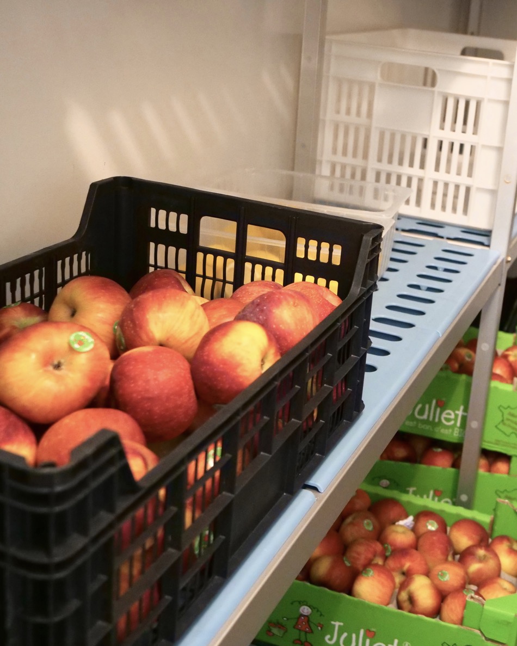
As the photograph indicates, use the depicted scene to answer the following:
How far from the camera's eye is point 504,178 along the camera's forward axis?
1400mm

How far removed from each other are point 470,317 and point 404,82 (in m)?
1.02

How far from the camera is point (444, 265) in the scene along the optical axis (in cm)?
134

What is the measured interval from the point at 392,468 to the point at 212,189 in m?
0.74

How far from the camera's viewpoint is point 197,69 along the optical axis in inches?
49.5

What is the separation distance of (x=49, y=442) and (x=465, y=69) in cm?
115

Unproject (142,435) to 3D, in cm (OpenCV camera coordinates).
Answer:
(-9, 8, 57)

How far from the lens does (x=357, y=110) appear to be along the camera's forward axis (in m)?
1.69

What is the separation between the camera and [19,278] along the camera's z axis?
0.80 metres

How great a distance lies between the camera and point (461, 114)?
145 centimetres

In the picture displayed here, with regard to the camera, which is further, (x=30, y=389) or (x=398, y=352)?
(x=398, y=352)

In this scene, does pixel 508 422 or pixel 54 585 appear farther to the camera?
pixel 508 422

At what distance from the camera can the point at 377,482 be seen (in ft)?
5.32

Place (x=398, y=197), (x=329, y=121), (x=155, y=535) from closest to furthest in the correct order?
(x=155, y=535) → (x=398, y=197) → (x=329, y=121)

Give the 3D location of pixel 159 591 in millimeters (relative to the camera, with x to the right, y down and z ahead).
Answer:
(-63, 171, 499)

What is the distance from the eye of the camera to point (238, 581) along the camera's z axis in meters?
0.58

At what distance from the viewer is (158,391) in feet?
1.97

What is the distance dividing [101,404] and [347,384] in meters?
0.27

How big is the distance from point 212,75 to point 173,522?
978mm

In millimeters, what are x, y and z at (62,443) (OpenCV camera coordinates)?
(-132, 81, 527)

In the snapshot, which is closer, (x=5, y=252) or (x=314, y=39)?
(x=5, y=252)

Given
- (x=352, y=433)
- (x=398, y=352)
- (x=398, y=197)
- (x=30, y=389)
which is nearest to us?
(x=30, y=389)

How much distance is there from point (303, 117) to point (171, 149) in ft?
1.42
